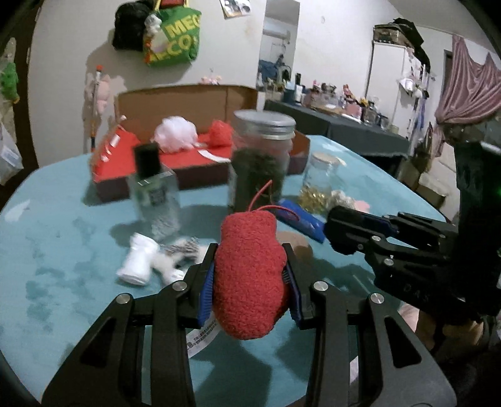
- the fuzzy red pouch seen at [249, 275] width (cm): 3.3
